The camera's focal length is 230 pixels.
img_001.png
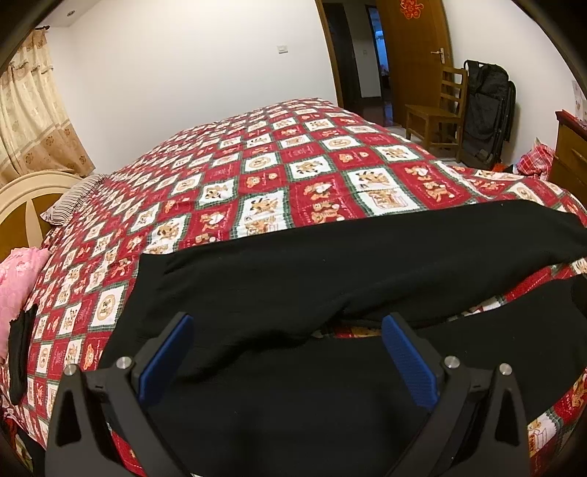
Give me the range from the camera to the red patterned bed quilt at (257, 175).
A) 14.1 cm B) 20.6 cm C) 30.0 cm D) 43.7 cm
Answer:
D) 43.7 cm
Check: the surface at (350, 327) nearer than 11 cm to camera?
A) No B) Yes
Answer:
A) No
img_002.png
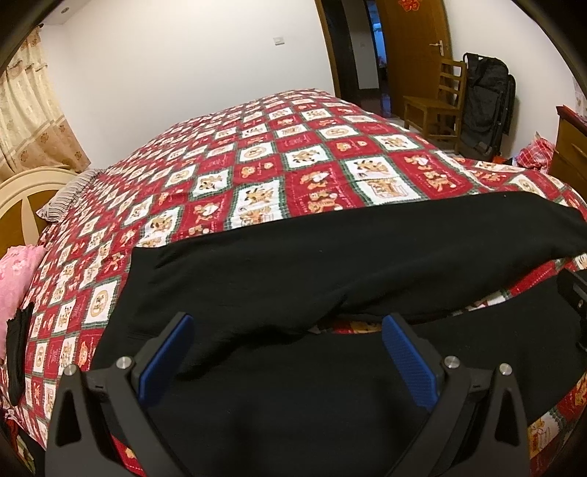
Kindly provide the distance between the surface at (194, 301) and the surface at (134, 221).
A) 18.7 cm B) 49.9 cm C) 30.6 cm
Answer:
C) 30.6 cm
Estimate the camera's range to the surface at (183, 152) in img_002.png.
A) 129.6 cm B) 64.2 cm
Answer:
B) 64.2 cm
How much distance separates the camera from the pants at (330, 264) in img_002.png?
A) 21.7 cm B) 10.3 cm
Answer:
A) 21.7 cm
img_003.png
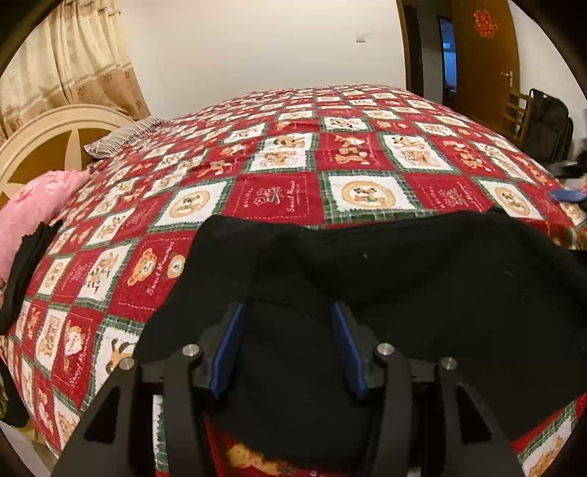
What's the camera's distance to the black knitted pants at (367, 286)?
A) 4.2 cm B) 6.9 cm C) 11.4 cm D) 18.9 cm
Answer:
C) 11.4 cm
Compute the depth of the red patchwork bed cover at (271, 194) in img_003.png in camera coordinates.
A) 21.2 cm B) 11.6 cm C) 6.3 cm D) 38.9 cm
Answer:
A) 21.2 cm
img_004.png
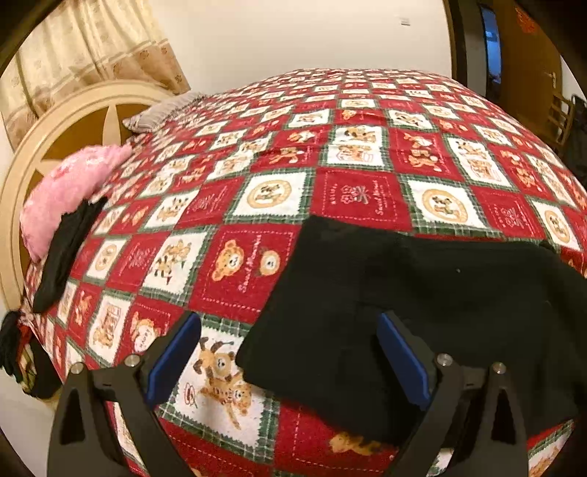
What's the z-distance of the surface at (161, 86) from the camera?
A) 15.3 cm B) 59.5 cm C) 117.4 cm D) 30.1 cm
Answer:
C) 117.4 cm
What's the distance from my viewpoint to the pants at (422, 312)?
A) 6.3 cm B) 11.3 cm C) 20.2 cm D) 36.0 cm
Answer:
B) 11.3 cm
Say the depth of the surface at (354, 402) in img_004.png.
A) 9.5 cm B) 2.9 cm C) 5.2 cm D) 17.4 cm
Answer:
A) 9.5 cm
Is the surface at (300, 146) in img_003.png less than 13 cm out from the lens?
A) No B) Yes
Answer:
A) No
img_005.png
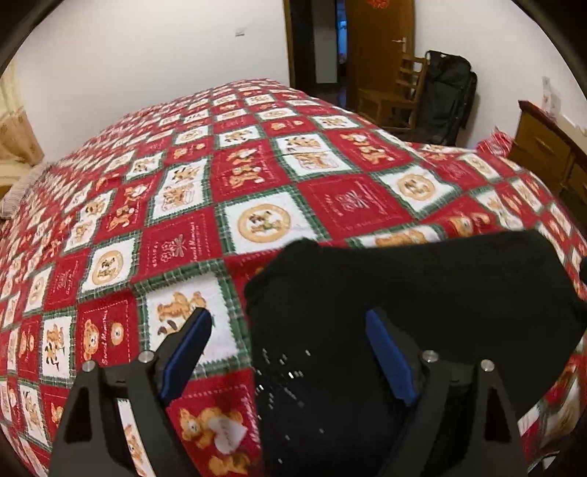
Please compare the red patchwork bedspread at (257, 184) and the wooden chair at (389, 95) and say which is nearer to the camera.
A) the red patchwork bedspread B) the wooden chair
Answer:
A) the red patchwork bedspread
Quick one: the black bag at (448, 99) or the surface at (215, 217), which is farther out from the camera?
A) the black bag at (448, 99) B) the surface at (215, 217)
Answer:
A) the black bag at (448, 99)
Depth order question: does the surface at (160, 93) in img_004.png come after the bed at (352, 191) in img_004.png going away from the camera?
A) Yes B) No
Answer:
A) Yes
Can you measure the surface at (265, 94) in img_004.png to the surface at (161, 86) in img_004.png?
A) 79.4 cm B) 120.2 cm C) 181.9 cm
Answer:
B) 120.2 cm
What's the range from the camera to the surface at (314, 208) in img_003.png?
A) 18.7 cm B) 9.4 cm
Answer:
A) 18.7 cm
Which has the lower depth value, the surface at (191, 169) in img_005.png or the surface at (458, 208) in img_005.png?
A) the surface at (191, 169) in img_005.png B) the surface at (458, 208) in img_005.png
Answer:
B) the surface at (458, 208) in img_005.png
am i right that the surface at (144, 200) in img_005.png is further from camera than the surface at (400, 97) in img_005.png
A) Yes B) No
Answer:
B) No
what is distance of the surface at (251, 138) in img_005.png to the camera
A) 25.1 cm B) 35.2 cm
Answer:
B) 35.2 cm
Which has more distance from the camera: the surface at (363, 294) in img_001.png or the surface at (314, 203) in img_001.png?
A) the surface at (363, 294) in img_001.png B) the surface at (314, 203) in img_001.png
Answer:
B) the surface at (314, 203) in img_001.png
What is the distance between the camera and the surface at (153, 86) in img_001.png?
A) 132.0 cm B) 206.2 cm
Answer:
A) 132.0 cm
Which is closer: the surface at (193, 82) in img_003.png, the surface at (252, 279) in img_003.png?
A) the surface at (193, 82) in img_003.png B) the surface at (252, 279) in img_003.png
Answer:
B) the surface at (252, 279) in img_003.png
